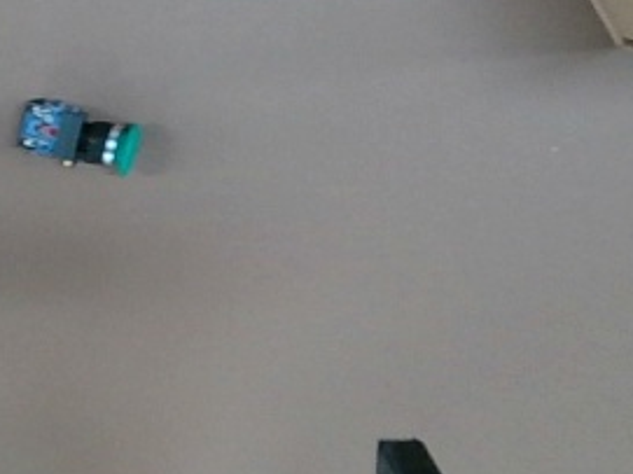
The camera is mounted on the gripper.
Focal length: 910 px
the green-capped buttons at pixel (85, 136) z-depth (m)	0.596
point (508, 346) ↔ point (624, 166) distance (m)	0.153
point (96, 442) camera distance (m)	0.687
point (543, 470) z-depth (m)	0.731
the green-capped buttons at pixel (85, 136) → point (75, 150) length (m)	0.012
